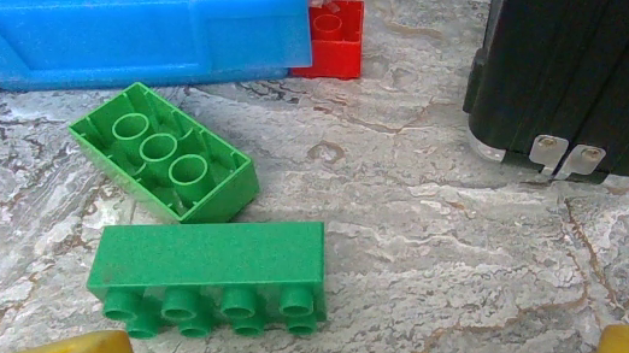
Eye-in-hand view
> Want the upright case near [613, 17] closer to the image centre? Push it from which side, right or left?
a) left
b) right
b)
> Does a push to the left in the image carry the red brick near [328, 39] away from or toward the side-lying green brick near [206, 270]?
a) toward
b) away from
a)
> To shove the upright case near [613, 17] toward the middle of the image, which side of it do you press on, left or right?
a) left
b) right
b)
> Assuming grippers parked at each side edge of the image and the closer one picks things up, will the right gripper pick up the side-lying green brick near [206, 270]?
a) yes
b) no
b)
